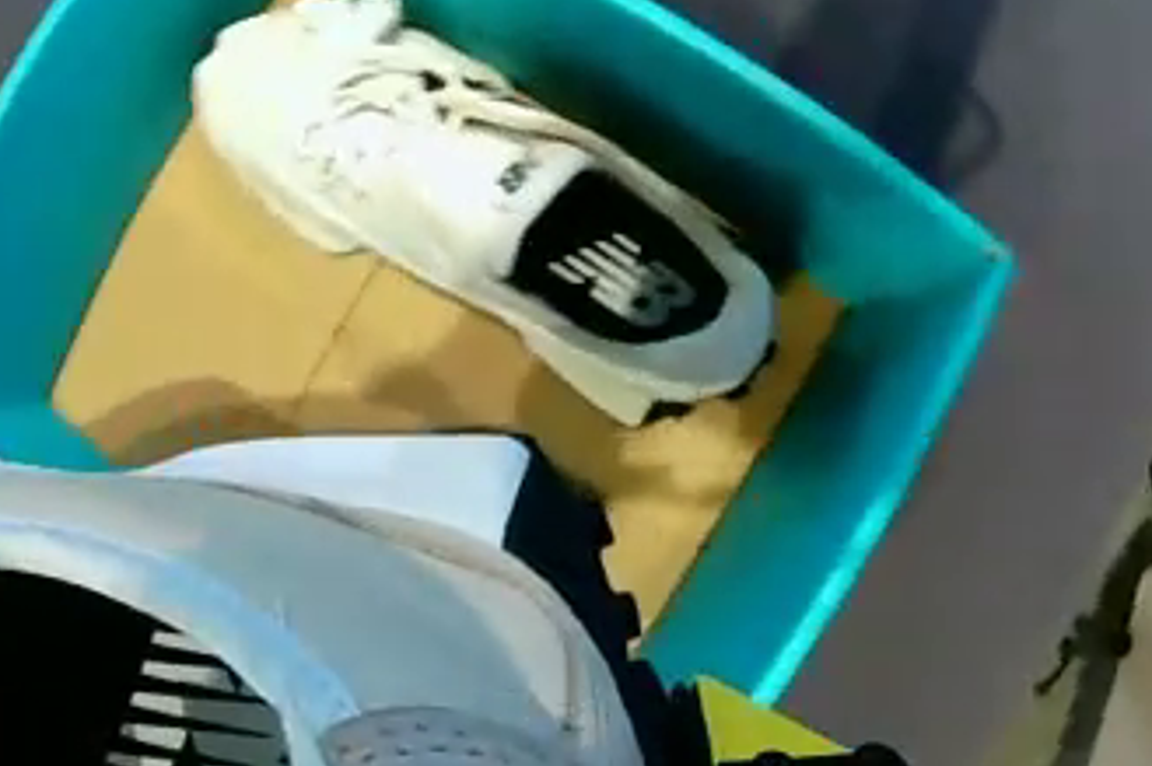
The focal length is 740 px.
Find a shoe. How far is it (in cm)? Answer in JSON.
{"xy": [386, 145], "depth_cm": 25.4}
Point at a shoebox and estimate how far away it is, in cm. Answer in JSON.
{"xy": [106, 309], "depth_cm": 32.8}
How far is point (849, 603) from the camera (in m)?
0.377
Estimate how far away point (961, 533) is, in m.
0.383
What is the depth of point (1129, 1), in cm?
38.8
